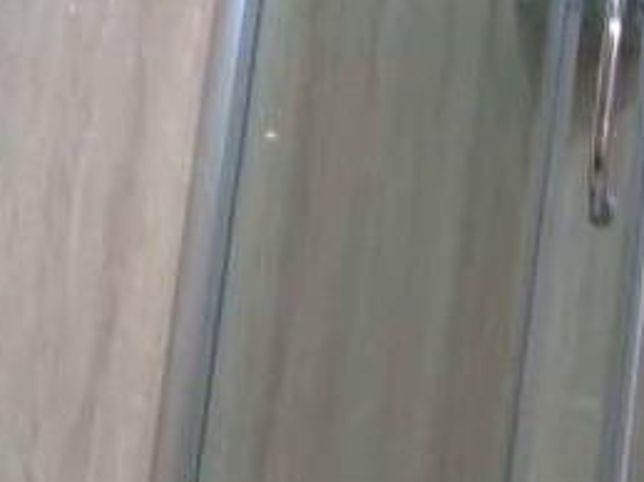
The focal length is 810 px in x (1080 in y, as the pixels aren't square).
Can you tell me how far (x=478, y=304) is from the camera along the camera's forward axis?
0.69 meters

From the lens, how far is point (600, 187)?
0.64 metres

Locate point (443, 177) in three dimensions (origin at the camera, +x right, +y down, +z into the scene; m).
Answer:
(0.109, -0.041, 0.731)

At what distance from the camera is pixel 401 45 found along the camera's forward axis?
2.567 ft

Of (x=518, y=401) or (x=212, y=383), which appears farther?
(x=212, y=383)

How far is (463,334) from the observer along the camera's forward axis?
695 mm

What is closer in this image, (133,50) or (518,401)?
(518,401)

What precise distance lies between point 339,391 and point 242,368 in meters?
0.12

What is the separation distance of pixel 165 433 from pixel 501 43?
1.432 ft

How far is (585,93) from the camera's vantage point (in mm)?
662

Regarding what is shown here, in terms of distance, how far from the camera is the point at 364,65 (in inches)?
31.75

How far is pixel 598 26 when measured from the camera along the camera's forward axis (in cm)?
66.3

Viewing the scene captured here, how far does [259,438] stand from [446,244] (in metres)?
0.24

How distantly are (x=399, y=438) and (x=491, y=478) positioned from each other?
9.4 cm

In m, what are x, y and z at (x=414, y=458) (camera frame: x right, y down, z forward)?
(0.081, 0.144, 0.705)

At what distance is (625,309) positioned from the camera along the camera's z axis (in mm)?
619

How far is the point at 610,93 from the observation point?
2.124 feet

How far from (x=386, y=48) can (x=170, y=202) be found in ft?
0.79

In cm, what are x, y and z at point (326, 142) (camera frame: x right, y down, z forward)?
(0.5, -7.1, 82.1)

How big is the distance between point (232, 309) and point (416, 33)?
10.91 inches
